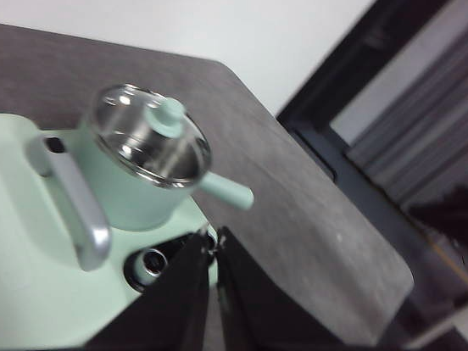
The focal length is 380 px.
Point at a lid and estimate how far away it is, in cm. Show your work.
Position in the image: (143, 128)
Endpoints: (92, 107), (209, 163)
Size in the image = √((209 - 92)² + (163 - 107)²) = 130 px
True size ≈ 15.4 cm
Depth = focal length × true size / size in the image = 380 × 15.4 / 130 = 45.0 cm
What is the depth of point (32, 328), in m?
0.286
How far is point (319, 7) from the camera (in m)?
1.266
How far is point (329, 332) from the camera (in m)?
0.071
